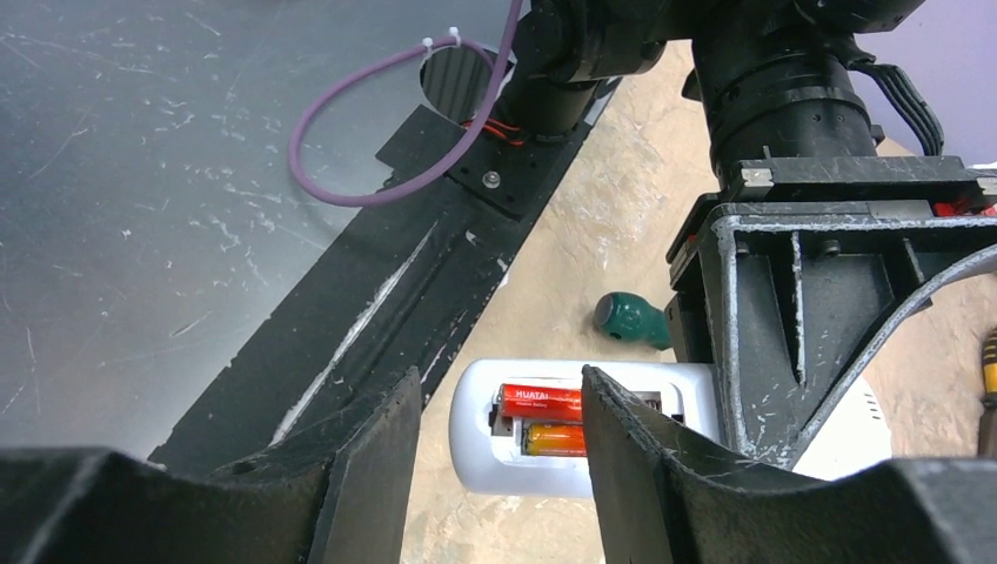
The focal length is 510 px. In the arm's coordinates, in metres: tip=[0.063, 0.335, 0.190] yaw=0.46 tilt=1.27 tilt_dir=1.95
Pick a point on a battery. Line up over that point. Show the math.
Battery: at (548, 440)
Where the gripper would land: (485, 396)
Offset right in the image ≈ 0.019 m
Offset up in the image ≈ -0.014 m
Image right, in the arm's axes = (cos(yaw), sin(yaw)) = (cos(0.46), sin(0.46)) = (0.896, 0.444)
Image up, in the arm's axes = (-sin(yaw), cos(yaw)) = (-0.444, 0.896)
Move = offset right × image right + offset up × image up = 0.019 × (0.896, 0.444) + (-0.014) × (-0.444, 0.896) = (0.023, -0.004) m
Target = tip + move = (0.063, 0.335) + (0.023, -0.004) = (0.086, 0.331) m
Length of the move = √(0.023² + (-0.004)²) = 0.023 m
Lined up to begin with (within 0.02 m)? 0.023 ≥ 0.02, so no
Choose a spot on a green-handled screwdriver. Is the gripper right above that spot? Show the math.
Green-handled screwdriver: at (628, 320)
Where the gripper would land: (485, 396)
Offset right in the image ≈ 0.124 m
Offset up in the image ≈ 0.087 m
Image right, in the arm's axes = (cos(yaw), sin(yaw)) = (cos(0.46), sin(0.46)) = (0.896, 0.444)
Image up, in the arm's axes = (-sin(yaw), cos(yaw)) = (-0.444, 0.896)
Move = offset right × image right + offset up × image up = 0.124 × (0.896, 0.444) + 0.087 × (-0.444, 0.896) = (0.072, 0.133) m
Target = tip + move = (0.063, 0.335) + (0.072, 0.133) = (0.135, 0.468) m
Length of the move = √(0.072² + 0.133²) = 0.151 m
Lined up (within 0.02 m)? 0.151 ≥ 0.02, so no
